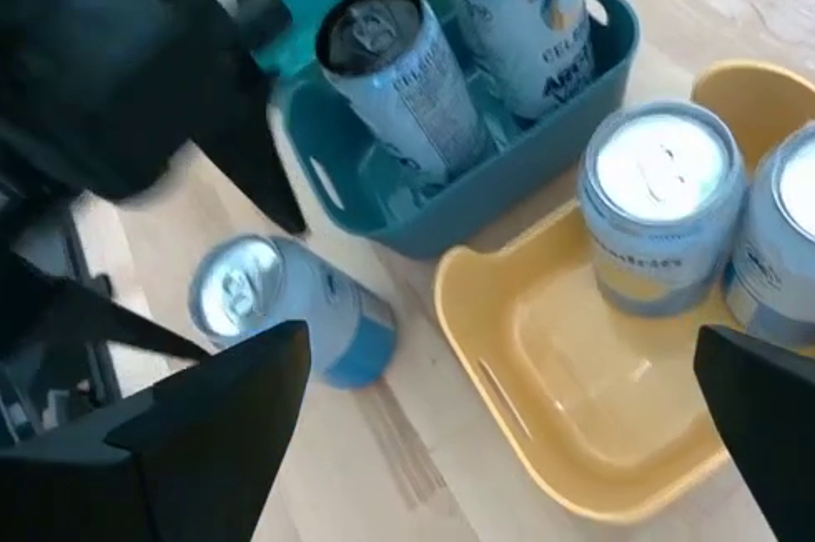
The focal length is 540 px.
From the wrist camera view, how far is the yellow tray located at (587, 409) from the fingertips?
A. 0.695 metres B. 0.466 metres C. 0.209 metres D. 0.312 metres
C

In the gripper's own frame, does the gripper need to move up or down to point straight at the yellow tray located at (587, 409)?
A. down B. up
A

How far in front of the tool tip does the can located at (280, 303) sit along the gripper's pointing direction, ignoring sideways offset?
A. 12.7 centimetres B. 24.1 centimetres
A

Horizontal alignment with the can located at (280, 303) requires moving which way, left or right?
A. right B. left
B

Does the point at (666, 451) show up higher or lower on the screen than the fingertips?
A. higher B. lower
B

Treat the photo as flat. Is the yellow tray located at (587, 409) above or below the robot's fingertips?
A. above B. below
B

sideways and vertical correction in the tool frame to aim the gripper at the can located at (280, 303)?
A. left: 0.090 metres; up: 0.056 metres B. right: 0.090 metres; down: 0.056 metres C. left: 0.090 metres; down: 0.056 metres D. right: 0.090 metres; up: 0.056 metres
C

